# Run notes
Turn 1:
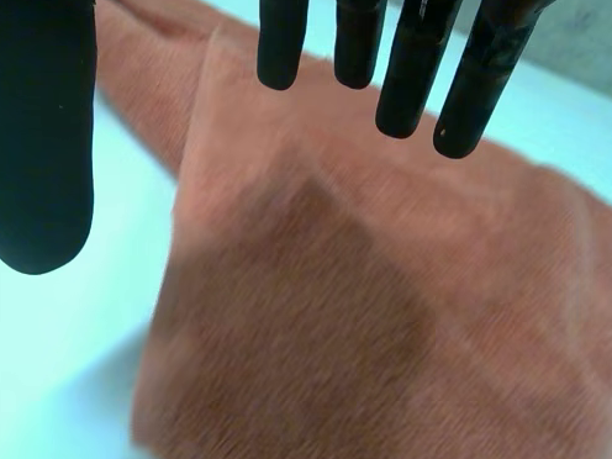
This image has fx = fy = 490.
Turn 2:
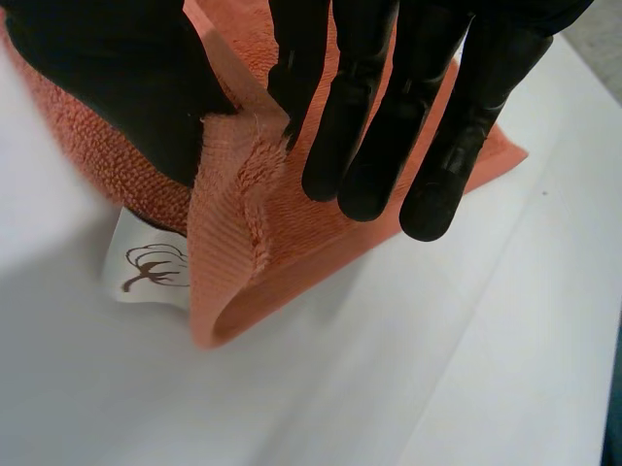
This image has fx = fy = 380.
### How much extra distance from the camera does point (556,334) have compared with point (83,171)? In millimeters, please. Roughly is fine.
120

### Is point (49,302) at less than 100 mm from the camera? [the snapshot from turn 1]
no

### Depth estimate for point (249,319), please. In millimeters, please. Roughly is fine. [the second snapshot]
161

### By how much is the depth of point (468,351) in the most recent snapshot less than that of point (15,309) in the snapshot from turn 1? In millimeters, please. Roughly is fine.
51

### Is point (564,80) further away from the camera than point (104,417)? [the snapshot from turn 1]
yes

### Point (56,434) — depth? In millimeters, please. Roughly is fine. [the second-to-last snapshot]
236

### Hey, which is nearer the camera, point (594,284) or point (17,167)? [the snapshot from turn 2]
point (17,167)

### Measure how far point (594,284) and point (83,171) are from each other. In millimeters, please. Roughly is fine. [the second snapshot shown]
382

